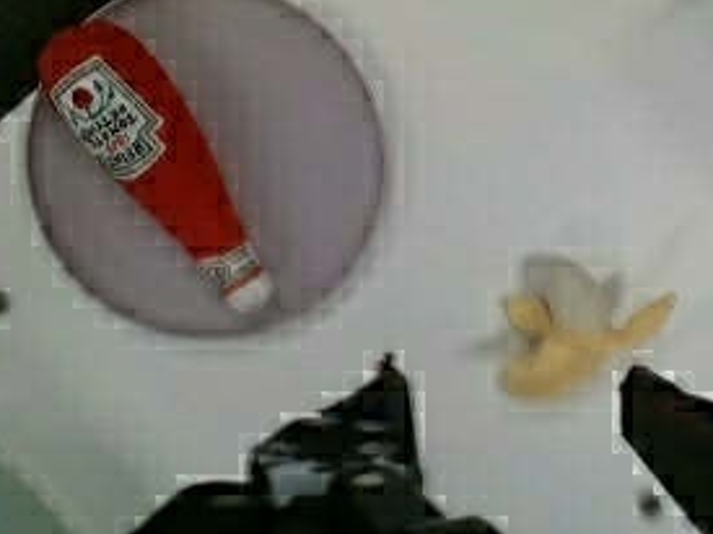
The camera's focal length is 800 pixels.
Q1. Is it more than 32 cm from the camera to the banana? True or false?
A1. True.

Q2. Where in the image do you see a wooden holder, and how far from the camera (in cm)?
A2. No wooden holder in view.

